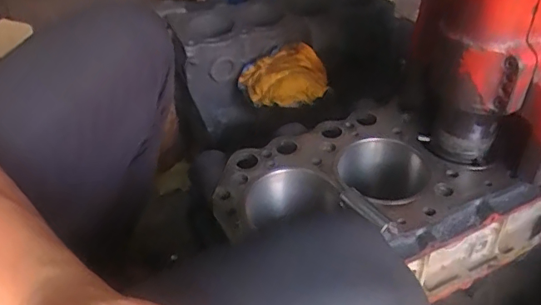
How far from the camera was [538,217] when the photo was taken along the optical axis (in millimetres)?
590

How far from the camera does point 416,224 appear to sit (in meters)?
0.48

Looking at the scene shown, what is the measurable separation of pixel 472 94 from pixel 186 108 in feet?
1.85

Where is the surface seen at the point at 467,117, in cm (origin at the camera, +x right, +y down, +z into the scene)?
(20.4, -3.6, 52.6)

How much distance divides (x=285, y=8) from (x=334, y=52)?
18.0 cm

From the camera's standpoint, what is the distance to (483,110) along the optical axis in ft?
1.59

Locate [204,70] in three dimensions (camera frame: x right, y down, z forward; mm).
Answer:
(-115, -143, 882)

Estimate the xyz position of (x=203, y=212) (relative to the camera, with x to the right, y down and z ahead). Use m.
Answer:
(-0.069, 0.062, 0.523)

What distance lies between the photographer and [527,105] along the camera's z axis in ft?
1.56

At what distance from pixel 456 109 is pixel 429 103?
0.06 m

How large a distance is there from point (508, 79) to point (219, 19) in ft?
1.91

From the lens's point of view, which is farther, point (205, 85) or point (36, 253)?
point (205, 85)

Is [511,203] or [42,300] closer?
[42,300]

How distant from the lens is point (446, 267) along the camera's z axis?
559 millimetres

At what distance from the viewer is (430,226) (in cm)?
47.6

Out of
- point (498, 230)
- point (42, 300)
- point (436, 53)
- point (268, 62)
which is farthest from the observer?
point (268, 62)

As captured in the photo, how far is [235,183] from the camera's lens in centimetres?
52.9

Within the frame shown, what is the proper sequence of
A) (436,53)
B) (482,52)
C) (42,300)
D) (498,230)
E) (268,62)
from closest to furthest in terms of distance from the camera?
(42,300) < (482,52) < (436,53) < (498,230) < (268,62)

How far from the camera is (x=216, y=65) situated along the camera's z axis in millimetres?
858

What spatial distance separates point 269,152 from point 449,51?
0.691 feet

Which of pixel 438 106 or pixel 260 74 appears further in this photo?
pixel 260 74

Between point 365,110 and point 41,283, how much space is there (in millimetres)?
450

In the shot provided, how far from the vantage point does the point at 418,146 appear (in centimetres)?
56.7
